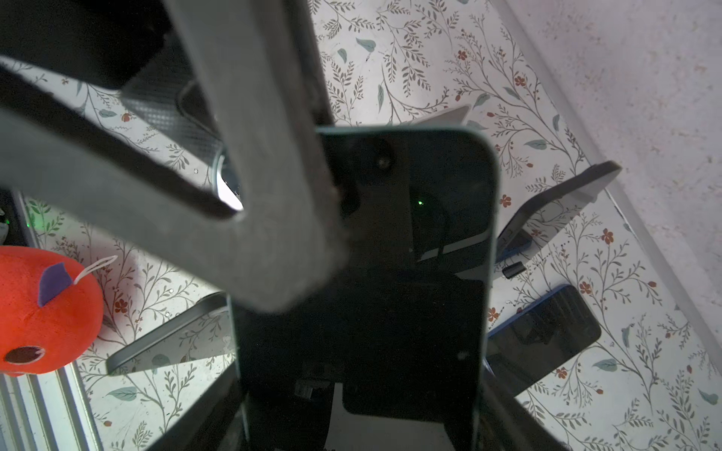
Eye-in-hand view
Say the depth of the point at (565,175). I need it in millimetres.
About 355 mm.
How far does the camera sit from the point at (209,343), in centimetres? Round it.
About 18 cm.
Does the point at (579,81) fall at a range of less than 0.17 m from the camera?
No.
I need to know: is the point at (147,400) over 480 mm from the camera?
No.
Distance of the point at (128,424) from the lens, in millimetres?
About 291 mm.
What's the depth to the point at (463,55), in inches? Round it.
About 15 in.
